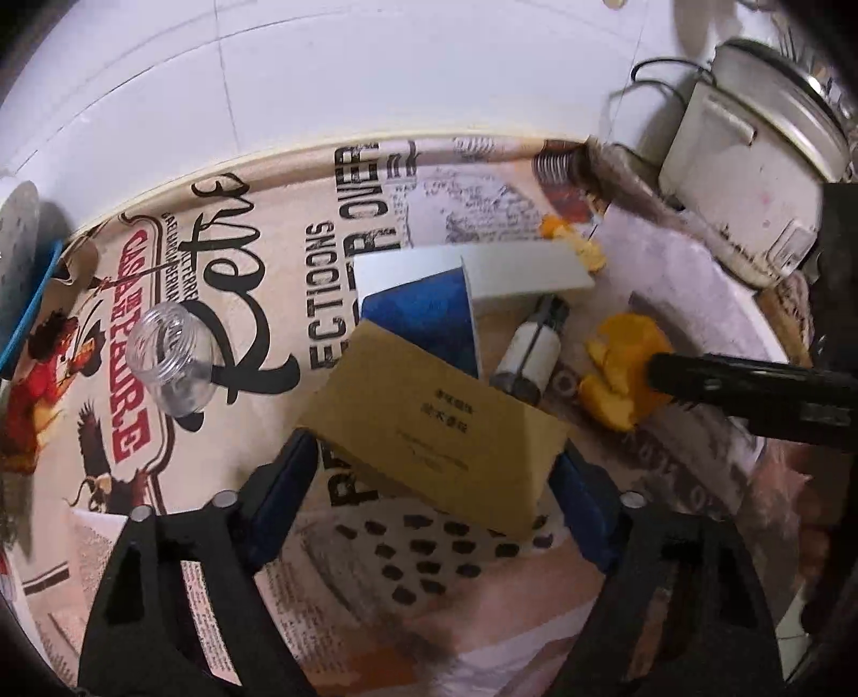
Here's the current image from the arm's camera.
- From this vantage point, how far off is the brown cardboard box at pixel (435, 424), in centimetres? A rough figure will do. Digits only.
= 10
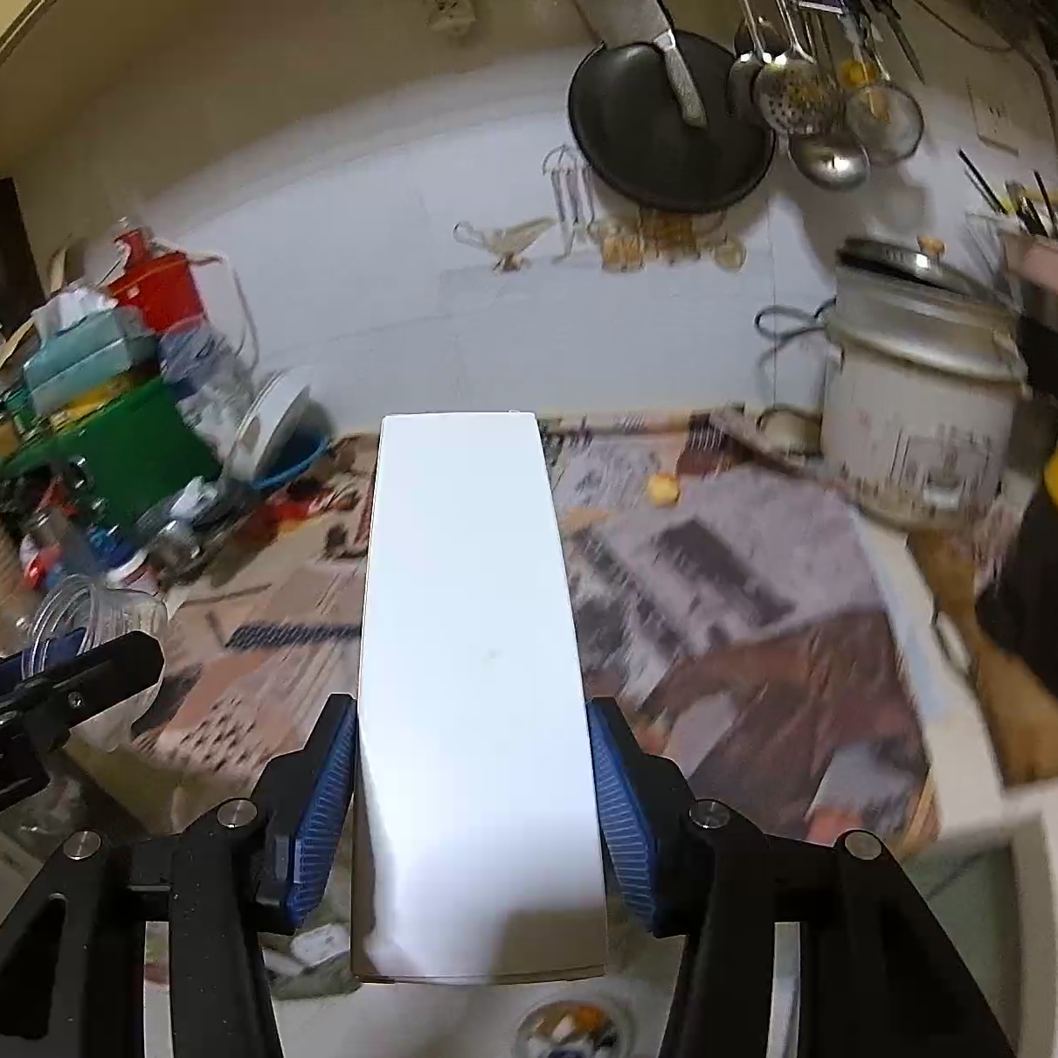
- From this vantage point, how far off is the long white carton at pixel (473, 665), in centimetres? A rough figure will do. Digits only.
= 12
